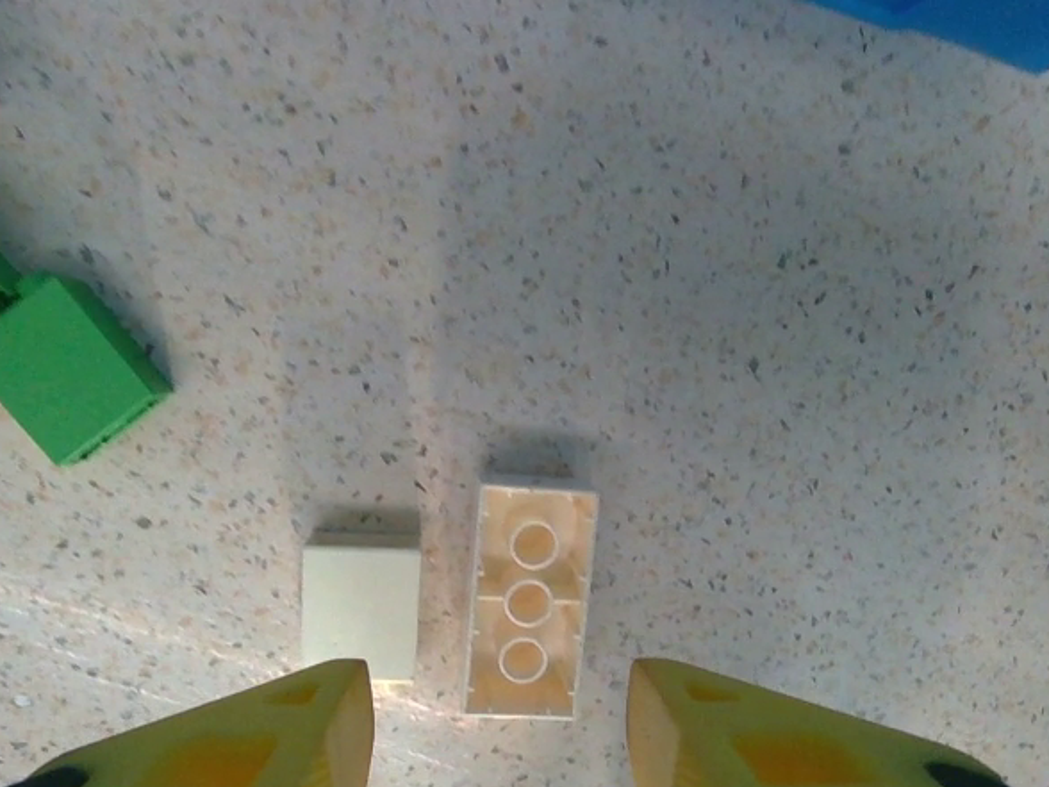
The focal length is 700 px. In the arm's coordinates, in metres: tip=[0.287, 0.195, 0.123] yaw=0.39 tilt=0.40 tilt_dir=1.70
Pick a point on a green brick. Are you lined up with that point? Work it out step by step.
Green brick: pixel (56, 357)
Going straight down, the gripper lands at: (457, 528)
Offset right in the image: about -0.101 m
Offset up in the image: about 0.050 m
Image right, in the arm's axes = (cos(yaw), sin(yaw)) = (cos(0.39), sin(0.39)) = (0.925, 0.380)
Image up, in the arm's axes = (-sin(yaw), cos(yaw)) = (-0.380, 0.925)
Move = offset right * image right + offset up * image up = -0.101 * (0.925, 0.380) + 0.050 * (-0.380, 0.925) = (-0.112, 0.008) m
Goal = tip + move = (0.287, 0.195) + (-0.112, 0.008) = (0.175, 0.203) m
Distance to move = sqrt((-0.112)^2 + 0.008^2) = 0.112 m
Lined up (within 0.02 m)? 0.112 >= 0.02, so no
